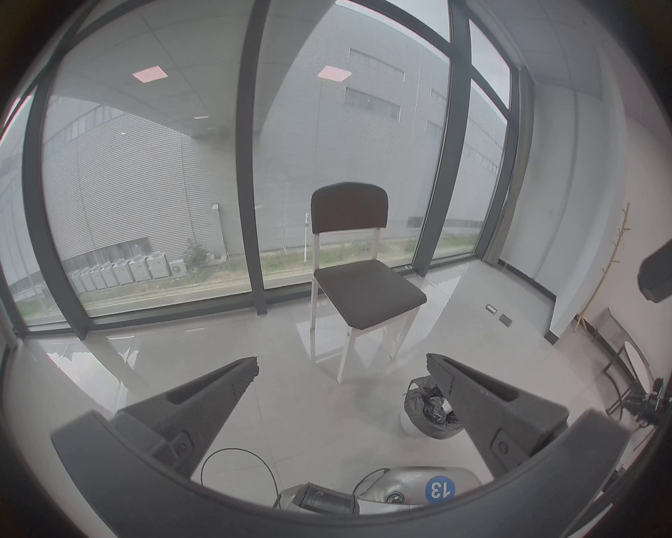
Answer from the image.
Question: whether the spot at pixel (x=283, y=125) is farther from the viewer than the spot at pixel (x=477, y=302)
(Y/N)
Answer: N

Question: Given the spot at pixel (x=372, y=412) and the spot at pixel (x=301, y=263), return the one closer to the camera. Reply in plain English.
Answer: The spot at pixel (x=372, y=412), it seems.

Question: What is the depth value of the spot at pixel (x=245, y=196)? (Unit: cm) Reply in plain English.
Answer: Its depth is about 72.3 cm.

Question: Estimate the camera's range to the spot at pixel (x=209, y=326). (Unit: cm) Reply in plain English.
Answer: Its depth is about 94.1 cm.

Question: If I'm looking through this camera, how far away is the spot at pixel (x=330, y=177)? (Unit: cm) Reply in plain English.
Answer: About 101.2 cm.

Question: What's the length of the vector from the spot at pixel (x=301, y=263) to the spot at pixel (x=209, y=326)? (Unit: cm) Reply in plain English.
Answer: Just about 71.6 cm.

